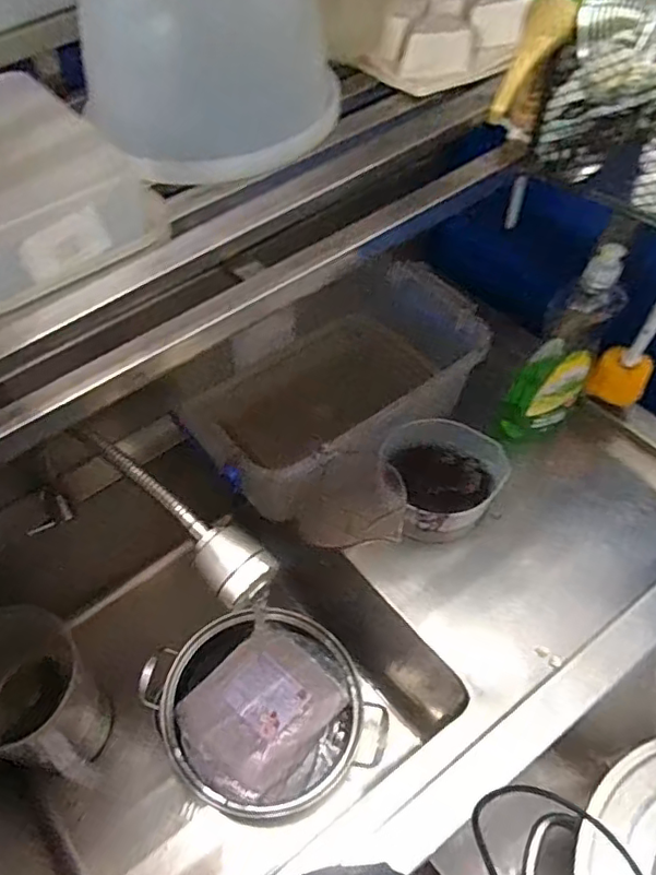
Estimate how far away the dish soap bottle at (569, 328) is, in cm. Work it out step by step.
Endpoints: (620, 239), (516, 440)
True size ≈ 26.9 cm
Size in pixels = sqrt((620 - 516)^2 + (440 - 239)^2) = 226 px
Focal length ≈ 610 px
Depth = focal length * true size / size in pixels = 610 * 26.9 / 226 = 72.6 cm
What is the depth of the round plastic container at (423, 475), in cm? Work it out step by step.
Endpoints: (382, 472), (511, 472)
True size ≈ 16.0 cm
Size in pixels = 511 - 382 = 129 px
Depth = focal length * true size / size in pixels = 610 * 16.0 / 129 = 75.7 cm
